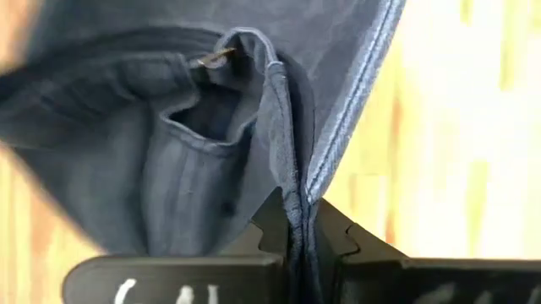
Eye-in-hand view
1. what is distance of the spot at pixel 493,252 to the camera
about 0.273 metres
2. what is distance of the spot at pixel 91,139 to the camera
about 0.164 metres
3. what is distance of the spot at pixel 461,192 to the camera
about 0.258 metres
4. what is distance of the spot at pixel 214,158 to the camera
about 0.154 metres
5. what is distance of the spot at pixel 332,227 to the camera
about 0.072 metres
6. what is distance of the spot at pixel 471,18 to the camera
about 0.260 metres
